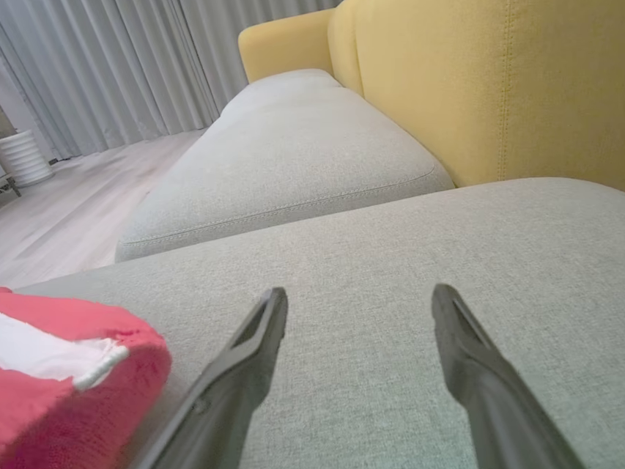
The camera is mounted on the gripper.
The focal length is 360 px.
**Question:** I'd like the distance from the camera to the point at [236, 36]. (Unit: m)
**Answer:** 3.300 m

**Question:** Is the camera more than 0.5 m away from the point at [383, 1]?
**Answer:** Yes

**Question:** Judging by depth only, is the point at [535, 2] nearer to the viewer than the point at [26, 161]?
**Answer:** Yes

**Question:** What's the distance from my viewpoint to the point at [551, 106]? (Unit: m)
**Answer:** 0.449 m

